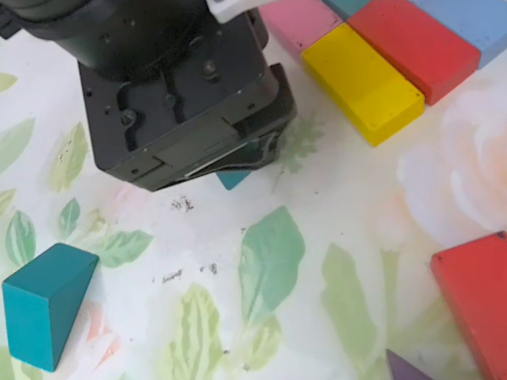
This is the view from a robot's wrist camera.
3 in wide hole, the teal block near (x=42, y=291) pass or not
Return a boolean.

True

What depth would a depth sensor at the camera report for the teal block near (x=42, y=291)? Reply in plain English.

Looks like 9.1 in.

